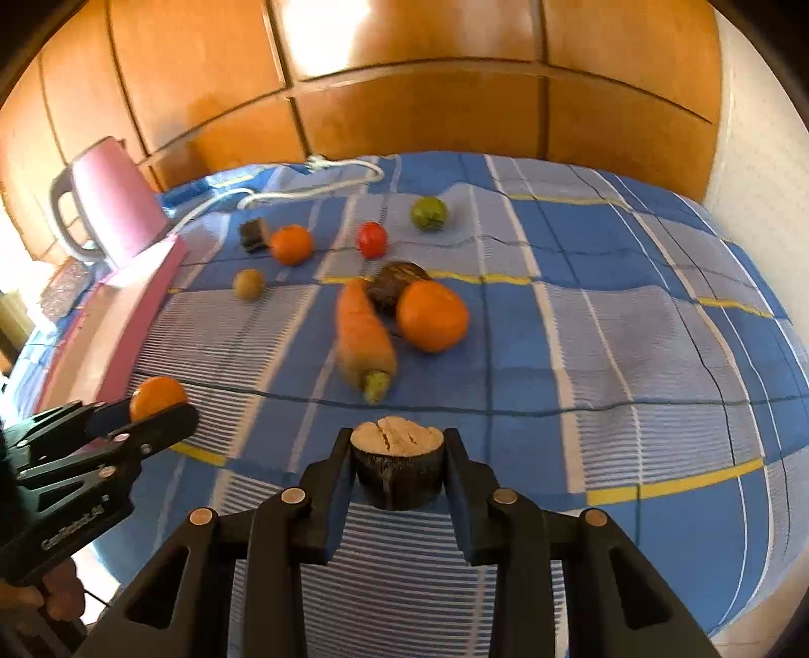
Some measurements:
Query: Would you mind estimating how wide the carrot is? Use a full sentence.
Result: The true width of the carrot is 2.9 cm.
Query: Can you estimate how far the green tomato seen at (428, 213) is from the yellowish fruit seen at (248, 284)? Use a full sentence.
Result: The straight-line distance between the yellowish fruit seen at (248, 284) and the green tomato seen at (428, 213) is 16.0 cm.
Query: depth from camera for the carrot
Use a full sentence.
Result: The camera depth at the carrot is 15.0 cm.
